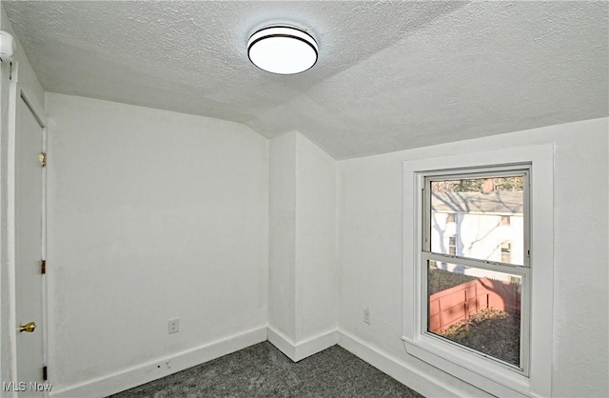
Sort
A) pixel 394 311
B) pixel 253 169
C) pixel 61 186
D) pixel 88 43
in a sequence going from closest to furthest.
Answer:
pixel 88 43, pixel 61 186, pixel 394 311, pixel 253 169

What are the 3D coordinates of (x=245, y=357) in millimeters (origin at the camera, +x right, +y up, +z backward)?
(-566, -1507, -2682)

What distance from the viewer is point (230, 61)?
5.40 feet

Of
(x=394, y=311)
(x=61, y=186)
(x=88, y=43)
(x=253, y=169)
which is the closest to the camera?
(x=88, y=43)

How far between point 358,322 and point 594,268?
183 cm

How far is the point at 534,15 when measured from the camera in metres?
1.12

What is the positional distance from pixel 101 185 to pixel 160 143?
56cm

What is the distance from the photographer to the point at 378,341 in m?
2.57

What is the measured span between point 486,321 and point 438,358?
1.46 feet

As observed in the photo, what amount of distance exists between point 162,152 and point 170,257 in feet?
3.03

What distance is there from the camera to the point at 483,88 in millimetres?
1552

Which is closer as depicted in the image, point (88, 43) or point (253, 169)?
point (88, 43)

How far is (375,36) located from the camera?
4.57 feet

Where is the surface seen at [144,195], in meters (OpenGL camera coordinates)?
(-1.35, 0.03, -2.38)

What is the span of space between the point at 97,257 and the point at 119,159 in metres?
0.79

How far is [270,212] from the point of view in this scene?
3.03m

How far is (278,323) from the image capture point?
2.89 meters

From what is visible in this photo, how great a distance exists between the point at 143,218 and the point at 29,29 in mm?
1422

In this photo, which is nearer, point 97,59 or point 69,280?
point 97,59

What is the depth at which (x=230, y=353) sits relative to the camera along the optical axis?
9.01ft

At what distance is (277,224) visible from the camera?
2.92m

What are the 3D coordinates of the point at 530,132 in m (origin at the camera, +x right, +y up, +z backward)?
(1.36, 0.40, -1.70)

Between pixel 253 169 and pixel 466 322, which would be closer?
pixel 466 322
